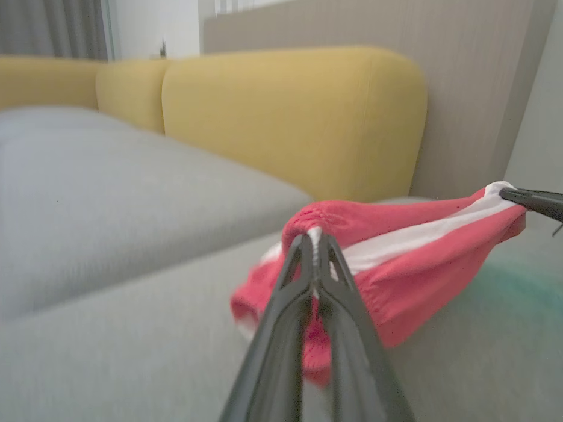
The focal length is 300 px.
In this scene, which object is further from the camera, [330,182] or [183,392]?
[330,182]

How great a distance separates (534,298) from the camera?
0.915ft

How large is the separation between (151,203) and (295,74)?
478 millimetres

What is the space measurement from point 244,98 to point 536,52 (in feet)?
2.73

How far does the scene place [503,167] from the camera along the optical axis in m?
0.84

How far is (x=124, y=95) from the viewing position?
70.22 inches

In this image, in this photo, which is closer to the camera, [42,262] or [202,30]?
[42,262]

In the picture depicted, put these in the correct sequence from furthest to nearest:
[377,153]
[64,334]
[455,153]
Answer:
[455,153]
[377,153]
[64,334]

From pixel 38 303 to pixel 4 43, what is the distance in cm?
330.7

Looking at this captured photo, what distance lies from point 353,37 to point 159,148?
28.50 inches

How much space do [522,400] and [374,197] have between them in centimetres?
58.4

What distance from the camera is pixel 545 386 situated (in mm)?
183

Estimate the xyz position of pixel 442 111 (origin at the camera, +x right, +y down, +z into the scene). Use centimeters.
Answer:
(44.5, -27.9, 77.7)

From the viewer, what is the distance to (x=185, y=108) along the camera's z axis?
4.116 feet

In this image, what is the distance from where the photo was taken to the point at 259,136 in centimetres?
90.5

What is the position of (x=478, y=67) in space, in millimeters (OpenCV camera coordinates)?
(495, -366, 693)

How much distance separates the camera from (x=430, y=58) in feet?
2.56

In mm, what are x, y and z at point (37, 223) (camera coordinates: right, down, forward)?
(-377, 20, 485)

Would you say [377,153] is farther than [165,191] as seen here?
Yes

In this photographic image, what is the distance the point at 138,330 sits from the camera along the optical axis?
0.24m

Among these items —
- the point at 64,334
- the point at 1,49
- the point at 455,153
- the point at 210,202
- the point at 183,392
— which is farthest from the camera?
the point at 1,49

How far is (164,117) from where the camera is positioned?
1.45 m

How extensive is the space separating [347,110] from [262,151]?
32.4cm
